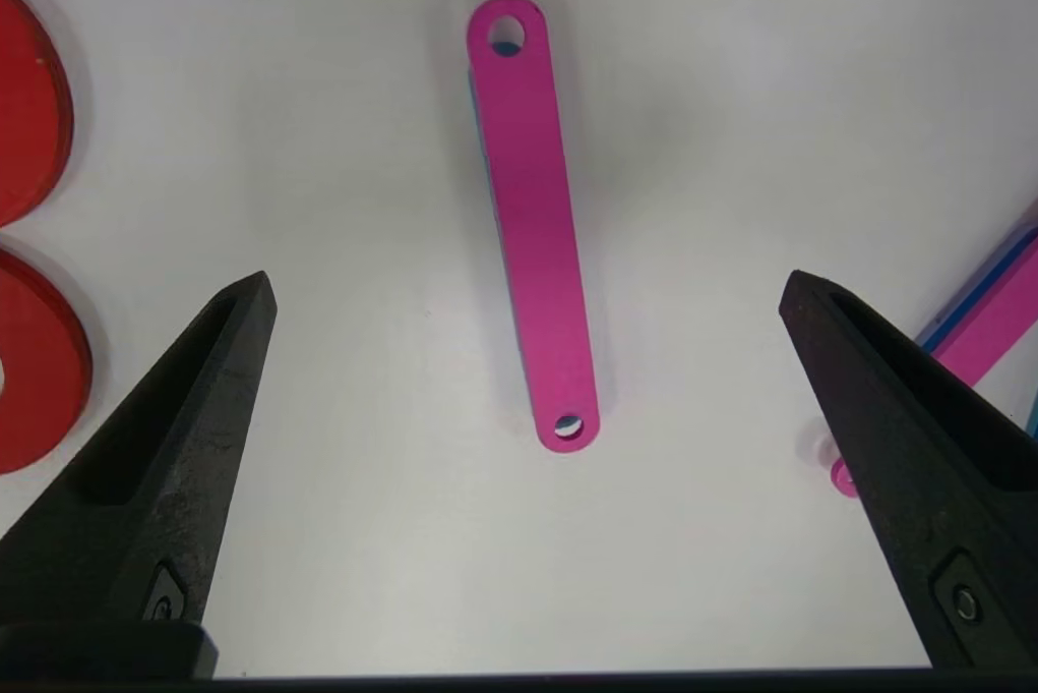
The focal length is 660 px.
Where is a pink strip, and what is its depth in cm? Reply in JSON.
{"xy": [514, 94], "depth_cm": 16.6}
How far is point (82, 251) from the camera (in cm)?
17.9
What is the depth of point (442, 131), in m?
0.179
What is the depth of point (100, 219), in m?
0.177
